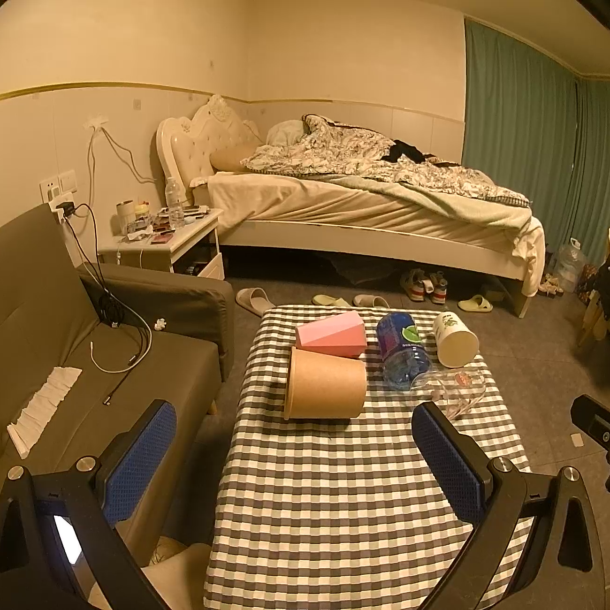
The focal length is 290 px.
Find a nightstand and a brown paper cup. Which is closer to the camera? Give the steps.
Nightstand: pixel (117, 250), depth ~ 93.9 cm
Brown paper cup: pixel (325, 386), depth ~ 30.8 cm
Depths: 30.8 < 93.9
Closer to the camera: brown paper cup
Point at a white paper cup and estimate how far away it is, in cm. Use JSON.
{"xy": [456, 339], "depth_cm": 39.2}
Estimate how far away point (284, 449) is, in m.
0.32
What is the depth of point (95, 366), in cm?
66.8
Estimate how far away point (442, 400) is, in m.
0.37
